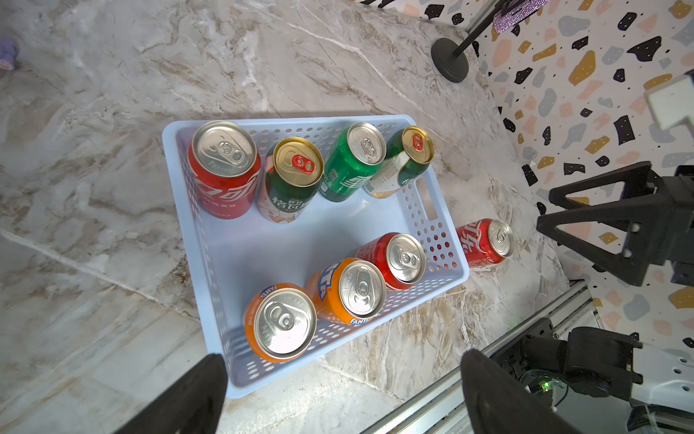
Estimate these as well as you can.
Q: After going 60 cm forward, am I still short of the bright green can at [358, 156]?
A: No
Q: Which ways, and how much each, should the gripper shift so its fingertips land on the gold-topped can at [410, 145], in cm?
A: Right by 9.0 cm; up by 3.1 cm; forward by 27.1 cm
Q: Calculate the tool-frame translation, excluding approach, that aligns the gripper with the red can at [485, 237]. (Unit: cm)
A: Right by 20.5 cm; down by 8.3 cm
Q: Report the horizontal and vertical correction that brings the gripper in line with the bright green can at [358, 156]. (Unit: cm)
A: Right by 1.8 cm; up by 2.8 cm
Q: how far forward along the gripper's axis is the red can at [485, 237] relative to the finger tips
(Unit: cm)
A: 24.2 cm
